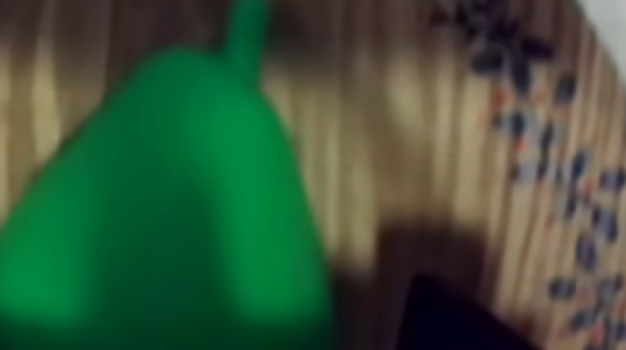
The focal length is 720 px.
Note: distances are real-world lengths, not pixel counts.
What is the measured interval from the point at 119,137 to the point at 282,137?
1.15 inches

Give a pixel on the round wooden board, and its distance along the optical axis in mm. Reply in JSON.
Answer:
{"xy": [123, 17], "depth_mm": 147}

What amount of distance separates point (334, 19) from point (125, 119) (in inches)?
2.04

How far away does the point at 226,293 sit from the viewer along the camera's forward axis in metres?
0.114

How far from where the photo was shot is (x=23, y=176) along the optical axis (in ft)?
0.494

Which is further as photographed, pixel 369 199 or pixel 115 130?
pixel 369 199

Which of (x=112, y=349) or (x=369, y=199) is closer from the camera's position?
(x=112, y=349)

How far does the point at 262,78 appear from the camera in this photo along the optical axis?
150 mm

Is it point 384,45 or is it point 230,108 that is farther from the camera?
point 384,45

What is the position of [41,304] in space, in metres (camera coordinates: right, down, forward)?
(-0.043, 0.021, 0.108)

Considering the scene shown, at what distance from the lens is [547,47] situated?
0.484 feet

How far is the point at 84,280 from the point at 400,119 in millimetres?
74

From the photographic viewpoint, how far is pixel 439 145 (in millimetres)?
151

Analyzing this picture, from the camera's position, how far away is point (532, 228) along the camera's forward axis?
152 mm

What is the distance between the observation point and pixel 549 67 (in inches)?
5.84

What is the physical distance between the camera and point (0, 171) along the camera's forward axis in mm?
150

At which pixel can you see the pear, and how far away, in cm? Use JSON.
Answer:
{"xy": [162, 278], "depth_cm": 11.1}

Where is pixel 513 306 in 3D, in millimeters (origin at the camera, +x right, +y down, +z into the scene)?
(45, 29, 154)
